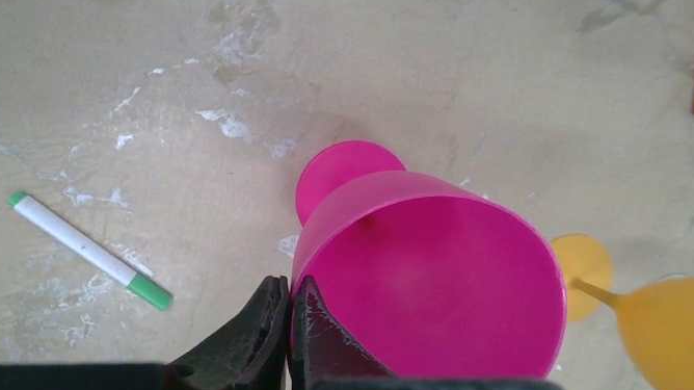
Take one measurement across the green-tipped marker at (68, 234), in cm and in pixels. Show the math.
Physical size ~ 12.3 cm
Opposite edges: (11, 195), (168, 304)
Apparent size = sqrt((168 - 11)**2 + (304 - 195)**2) = 191 px
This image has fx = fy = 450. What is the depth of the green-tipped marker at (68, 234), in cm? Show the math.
Distance = focal length * physical size / apparent size = 450 * 12.3 / 191 = 29.0 cm
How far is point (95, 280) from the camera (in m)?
0.309
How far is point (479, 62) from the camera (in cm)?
31.8
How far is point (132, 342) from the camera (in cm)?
32.0
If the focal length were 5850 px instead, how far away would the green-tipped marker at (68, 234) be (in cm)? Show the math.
Distance = focal length * physical size / apparent size = 5850 * 12.3 / 191 = 376.7 cm
